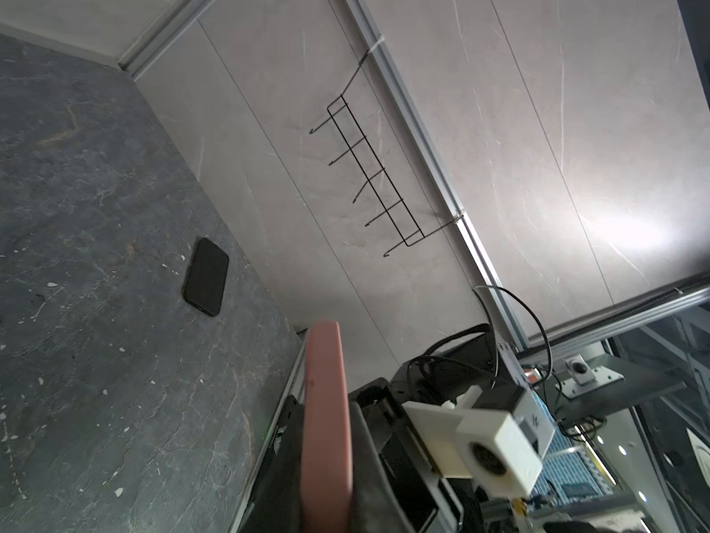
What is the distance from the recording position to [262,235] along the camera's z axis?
2.480 feet

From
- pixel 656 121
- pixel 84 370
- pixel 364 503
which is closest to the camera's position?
pixel 364 503

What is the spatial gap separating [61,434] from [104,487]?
0.068 metres

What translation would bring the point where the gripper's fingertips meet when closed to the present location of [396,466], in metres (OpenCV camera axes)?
(0.036, 0.076, 0.108)

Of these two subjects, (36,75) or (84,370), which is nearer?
(84,370)

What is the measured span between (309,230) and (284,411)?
0.387 metres

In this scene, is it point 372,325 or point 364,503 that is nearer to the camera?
point 364,503

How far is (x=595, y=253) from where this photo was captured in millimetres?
704

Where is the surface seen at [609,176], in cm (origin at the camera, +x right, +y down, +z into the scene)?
(51.2, -17.3, 65.5)

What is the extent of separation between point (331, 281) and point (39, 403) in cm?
57.8

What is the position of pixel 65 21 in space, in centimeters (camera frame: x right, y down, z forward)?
(-50.0, -39.5, 45.2)

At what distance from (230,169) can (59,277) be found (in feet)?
1.494

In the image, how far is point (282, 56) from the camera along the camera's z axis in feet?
2.030

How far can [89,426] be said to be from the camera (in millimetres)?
296

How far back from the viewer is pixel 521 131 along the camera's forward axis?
638 mm

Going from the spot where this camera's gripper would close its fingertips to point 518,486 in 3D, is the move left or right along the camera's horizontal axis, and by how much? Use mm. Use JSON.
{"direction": "right", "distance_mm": 88}

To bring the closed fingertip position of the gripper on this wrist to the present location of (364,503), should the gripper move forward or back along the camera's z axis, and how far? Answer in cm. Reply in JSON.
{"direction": "back", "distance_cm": 3.3}

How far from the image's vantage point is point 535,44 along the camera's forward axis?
586 mm

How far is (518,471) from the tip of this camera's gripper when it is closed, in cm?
11.7

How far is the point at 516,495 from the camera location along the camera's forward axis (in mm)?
162

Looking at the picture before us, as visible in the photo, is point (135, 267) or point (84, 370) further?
point (135, 267)

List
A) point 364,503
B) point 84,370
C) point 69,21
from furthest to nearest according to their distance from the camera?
point 69,21 → point 84,370 → point 364,503

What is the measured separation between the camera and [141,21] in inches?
21.68

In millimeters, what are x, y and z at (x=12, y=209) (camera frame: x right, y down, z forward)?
(-393, -60, 301)

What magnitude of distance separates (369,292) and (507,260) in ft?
1.074

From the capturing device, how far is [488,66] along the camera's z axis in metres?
0.603
